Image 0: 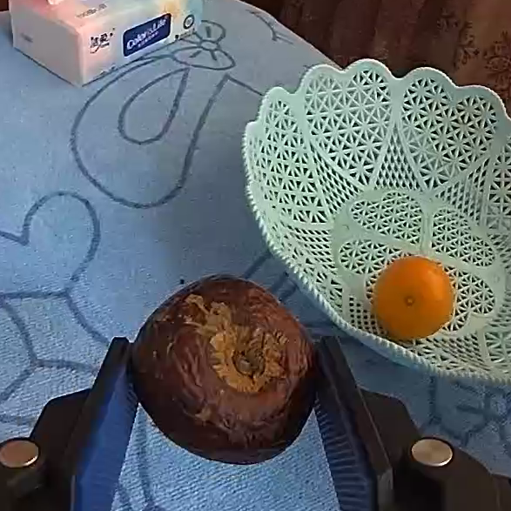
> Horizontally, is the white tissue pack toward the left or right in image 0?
Left.
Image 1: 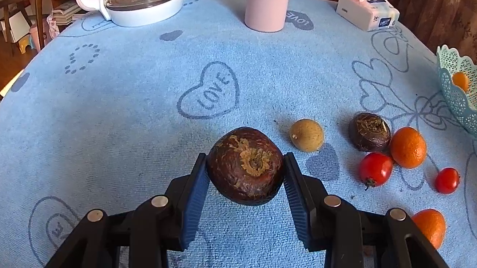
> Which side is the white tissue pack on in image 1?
Right.
